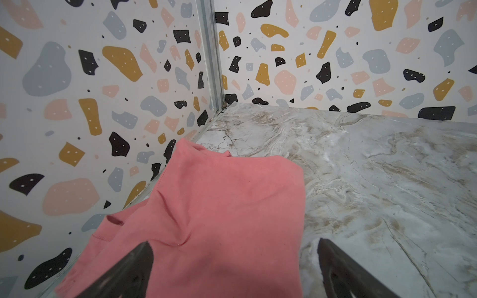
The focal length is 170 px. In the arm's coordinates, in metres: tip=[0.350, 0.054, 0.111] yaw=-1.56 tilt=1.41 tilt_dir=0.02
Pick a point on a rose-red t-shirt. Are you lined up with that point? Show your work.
Rose-red t-shirt: at (219, 206)
Where the gripper would land if lowered straight down: below the image
Offset right in the image: about -0.022 m
Offset up in the image: about 0.086 m
Image right, in the arm's axes = (cos(yaw), sin(yaw)) = (cos(-1.56), sin(-1.56)) = (0.011, -1.000)
Image up, in the arm's axes = (-sin(yaw), cos(yaw)) = (1.000, 0.011)
Move = offset right * image right + offset up * image up = -0.022 * (0.011, -1.000) + 0.086 * (1.000, 0.011) = (0.086, 0.023) m
Goal = tip + move = (0.350, 0.054) + (0.086, 0.023) = (0.436, 0.077) m
Distance to move = sqrt(0.086^2 + 0.023^2) = 0.089 m
Lined up (within 0.02 m)? 0.089 >= 0.02, so no
